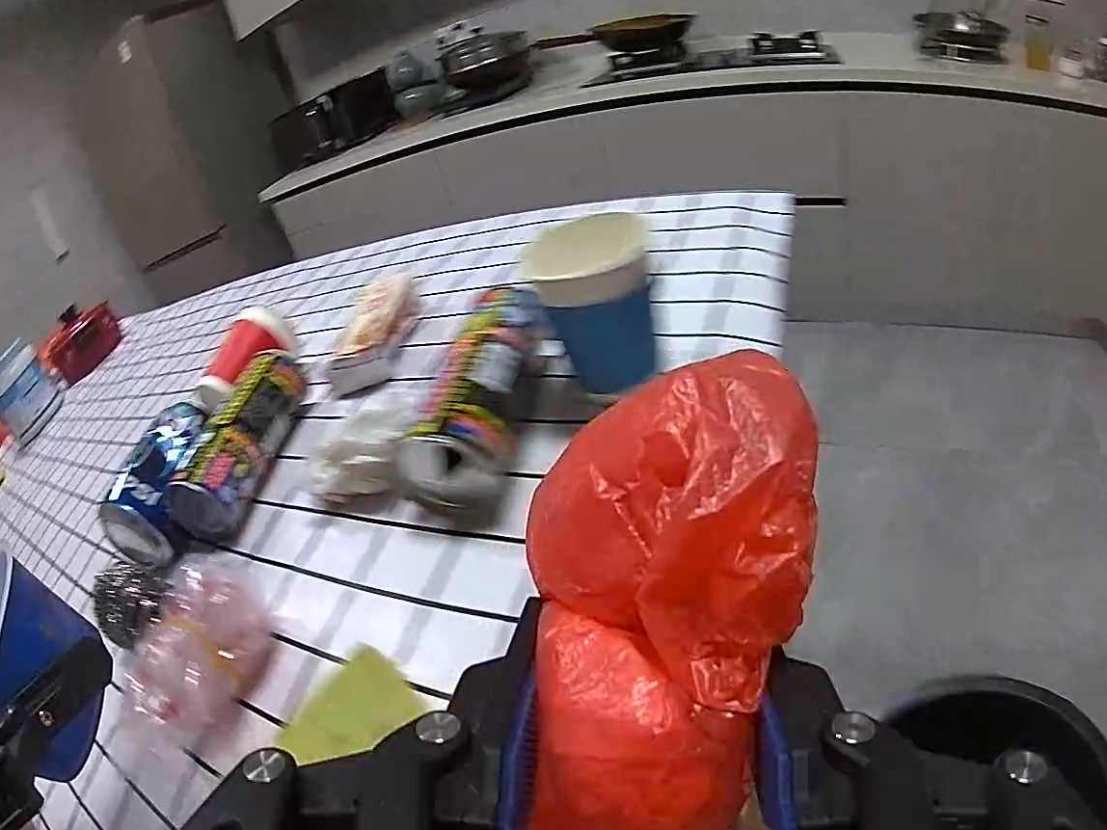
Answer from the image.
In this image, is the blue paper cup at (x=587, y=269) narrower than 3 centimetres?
No
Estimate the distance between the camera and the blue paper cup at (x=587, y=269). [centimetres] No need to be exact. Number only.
25
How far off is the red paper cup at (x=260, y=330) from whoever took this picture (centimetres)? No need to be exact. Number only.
39
